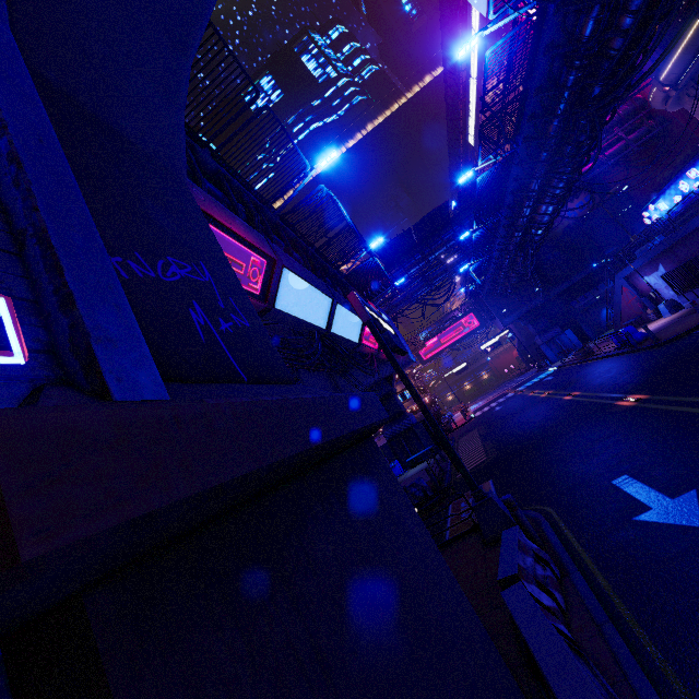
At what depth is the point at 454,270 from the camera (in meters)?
37.2

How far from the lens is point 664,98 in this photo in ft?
76.9

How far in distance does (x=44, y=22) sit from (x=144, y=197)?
80.0 inches

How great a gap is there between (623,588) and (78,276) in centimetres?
732

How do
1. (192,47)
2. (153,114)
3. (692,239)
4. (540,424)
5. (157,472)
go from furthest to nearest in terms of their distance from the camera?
1. (692,239)
2. (540,424)
3. (192,47)
4. (153,114)
5. (157,472)

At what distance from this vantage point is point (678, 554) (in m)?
4.98

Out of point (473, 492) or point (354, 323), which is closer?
point (473, 492)

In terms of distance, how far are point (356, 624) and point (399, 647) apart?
1.73 feet

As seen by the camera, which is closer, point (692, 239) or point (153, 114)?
point (153, 114)

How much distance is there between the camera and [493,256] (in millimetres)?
33250

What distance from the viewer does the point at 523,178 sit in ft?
68.0

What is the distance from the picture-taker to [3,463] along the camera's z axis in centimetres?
91

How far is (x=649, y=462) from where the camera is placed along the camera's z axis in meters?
7.88

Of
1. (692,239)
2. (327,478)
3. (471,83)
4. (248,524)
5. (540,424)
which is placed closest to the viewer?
(248,524)

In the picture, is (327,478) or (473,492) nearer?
(327,478)

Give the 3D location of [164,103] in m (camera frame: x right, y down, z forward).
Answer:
(-2.89, -3.84, 5.45)

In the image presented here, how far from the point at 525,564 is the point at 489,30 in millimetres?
15203

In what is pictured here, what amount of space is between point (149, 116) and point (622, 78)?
1775cm

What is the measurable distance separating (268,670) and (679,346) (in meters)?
21.6

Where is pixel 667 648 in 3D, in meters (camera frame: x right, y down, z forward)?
(3.51, 3.29, 3.85)

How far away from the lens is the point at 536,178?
64.2 feet

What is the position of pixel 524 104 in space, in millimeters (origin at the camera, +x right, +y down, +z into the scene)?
(7833, -10956, 15617)

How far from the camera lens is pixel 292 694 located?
154 centimetres
